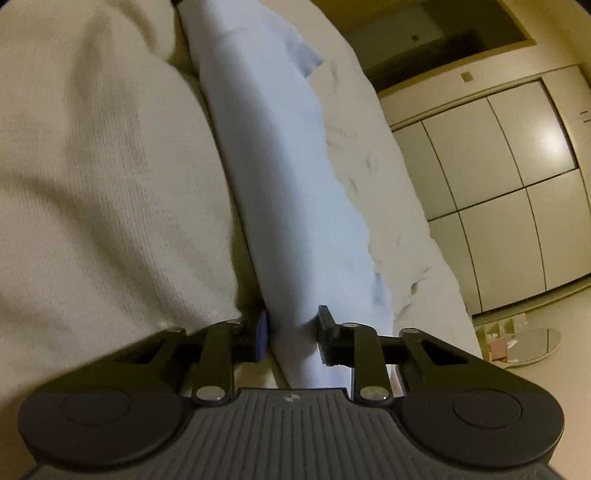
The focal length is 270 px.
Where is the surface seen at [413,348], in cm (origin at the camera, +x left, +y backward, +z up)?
(-3.7, -8.0, -3.0)

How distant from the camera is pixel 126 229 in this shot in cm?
8.5

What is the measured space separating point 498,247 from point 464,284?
382 mm

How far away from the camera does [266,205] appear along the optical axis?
5.76 inches

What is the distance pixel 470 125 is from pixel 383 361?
7.326 feet

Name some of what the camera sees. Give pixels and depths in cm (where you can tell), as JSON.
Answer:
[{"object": "round mirror", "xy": [535, 345]}, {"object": "cloth", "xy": [281, 165], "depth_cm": 14.9}, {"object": "cream blanket", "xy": [92, 177], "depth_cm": 7.6}]

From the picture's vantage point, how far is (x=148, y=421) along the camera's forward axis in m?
0.04

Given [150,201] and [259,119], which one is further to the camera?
[259,119]

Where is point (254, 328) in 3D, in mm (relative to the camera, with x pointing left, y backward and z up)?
(17, -103, -28)

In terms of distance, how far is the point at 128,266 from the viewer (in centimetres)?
8.7

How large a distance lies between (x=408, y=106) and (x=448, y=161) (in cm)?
54.0

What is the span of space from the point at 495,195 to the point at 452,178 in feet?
1.16

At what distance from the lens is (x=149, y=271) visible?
9.3 cm

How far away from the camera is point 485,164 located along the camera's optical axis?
160.7cm

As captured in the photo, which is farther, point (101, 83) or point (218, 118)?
point (218, 118)

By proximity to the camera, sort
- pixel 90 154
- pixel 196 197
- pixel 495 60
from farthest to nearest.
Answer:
pixel 495 60 → pixel 196 197 → pixel 90 154

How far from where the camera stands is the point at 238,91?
148mm

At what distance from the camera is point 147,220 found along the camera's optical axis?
3.69 inches
